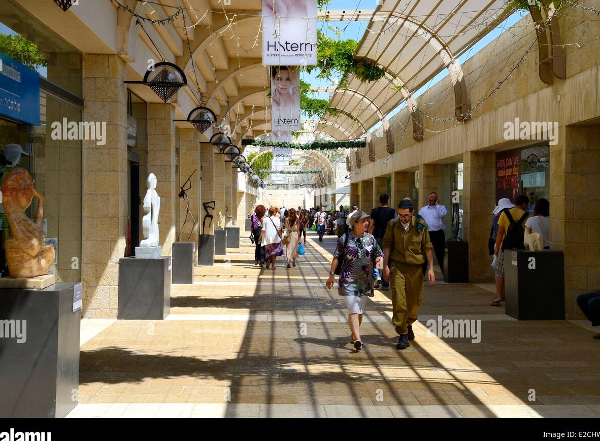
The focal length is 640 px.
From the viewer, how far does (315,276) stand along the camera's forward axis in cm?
1514

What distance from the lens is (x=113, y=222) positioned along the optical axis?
9056 mm

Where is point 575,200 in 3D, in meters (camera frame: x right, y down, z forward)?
(3.90, -0.29, 9.02)

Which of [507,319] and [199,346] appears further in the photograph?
[507,319]

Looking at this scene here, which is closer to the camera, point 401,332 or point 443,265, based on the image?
point 401,332

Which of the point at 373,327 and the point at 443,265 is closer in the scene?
the point at 373,327

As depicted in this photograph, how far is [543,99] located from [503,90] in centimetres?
192

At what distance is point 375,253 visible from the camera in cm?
713

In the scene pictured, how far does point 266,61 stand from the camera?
8506 mm

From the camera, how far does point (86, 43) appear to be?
8.47m

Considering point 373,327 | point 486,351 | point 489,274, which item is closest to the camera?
point 486,351

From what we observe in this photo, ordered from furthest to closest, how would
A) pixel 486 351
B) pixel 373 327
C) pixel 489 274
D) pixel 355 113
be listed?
1. pixel 355 113
2. pixel 489 274
3. pixel 373 327
4. pixel 486 351

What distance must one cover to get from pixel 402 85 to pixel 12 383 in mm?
15765

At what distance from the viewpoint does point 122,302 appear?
357 inches

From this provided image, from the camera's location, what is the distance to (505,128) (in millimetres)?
11315

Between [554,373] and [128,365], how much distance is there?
4094 mm

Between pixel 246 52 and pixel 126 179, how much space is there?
8.83 m

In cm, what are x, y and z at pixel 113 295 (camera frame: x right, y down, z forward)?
(-266, 107, 915)

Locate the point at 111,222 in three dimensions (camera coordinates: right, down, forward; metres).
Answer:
(-2.67, 0.03, 9.06)

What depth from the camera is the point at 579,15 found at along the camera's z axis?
8659mm

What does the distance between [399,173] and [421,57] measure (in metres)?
6.51

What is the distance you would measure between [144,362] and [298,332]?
235cm

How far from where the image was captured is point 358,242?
7.09 m
